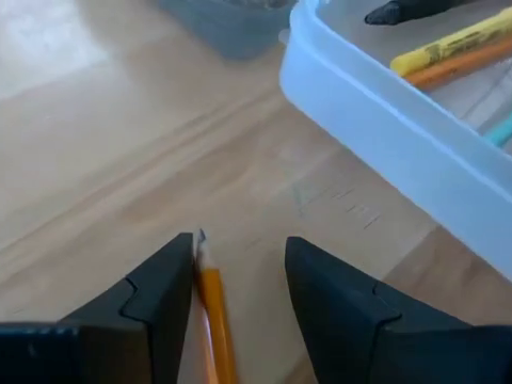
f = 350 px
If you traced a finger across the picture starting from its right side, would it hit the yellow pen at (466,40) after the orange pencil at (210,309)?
no
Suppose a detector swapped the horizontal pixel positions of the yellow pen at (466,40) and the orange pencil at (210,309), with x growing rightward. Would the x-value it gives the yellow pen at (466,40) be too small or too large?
too small
